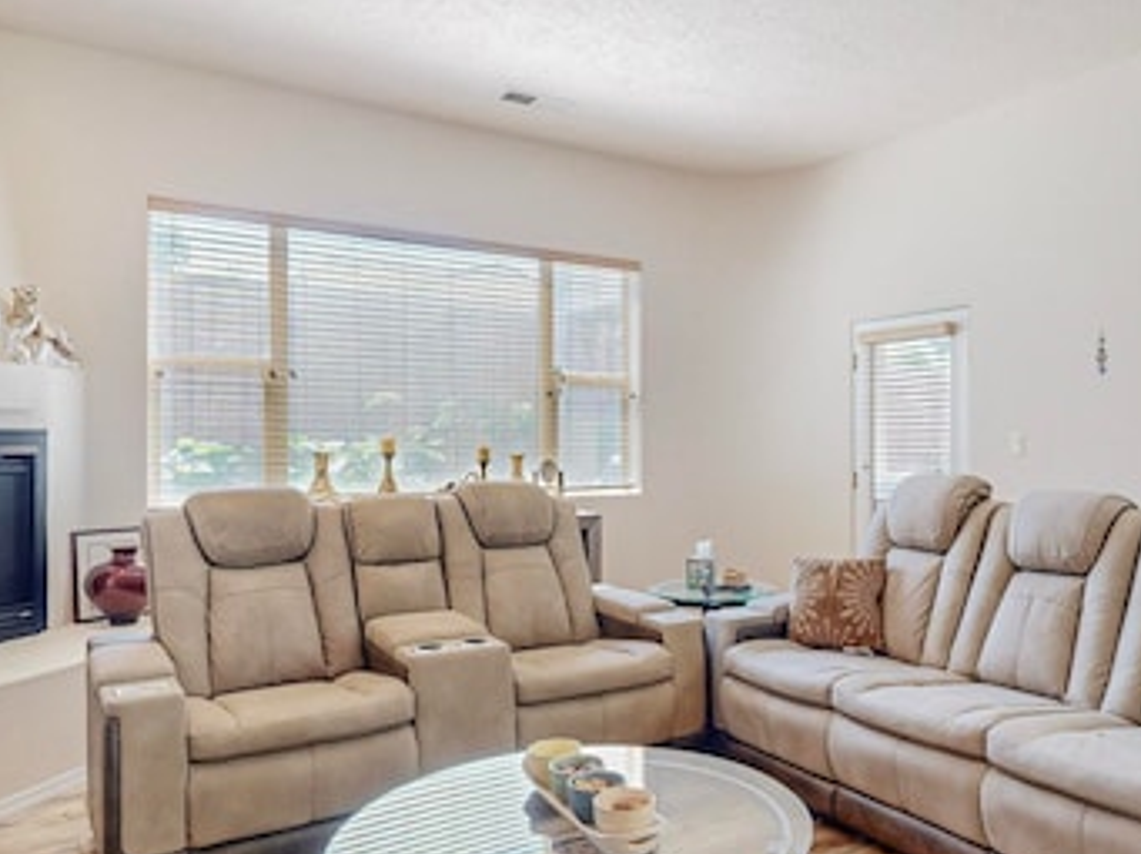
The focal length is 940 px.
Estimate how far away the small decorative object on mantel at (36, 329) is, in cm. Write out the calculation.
Edges: (35, 286), (35, 363)
Actual size ≈ 30.6 cm
Size in the image = 363 - 286 = 77 px
Depth = focal length × actual size / size in the image = 940 × 30.6 / 77 = 373.6 cm
